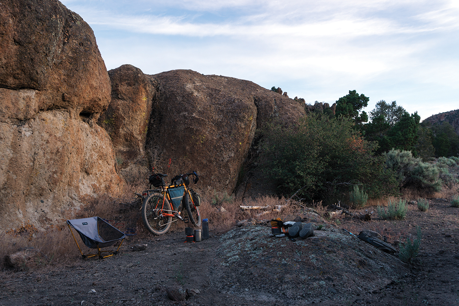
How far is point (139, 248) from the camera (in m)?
5.590
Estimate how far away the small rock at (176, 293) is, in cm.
330.9
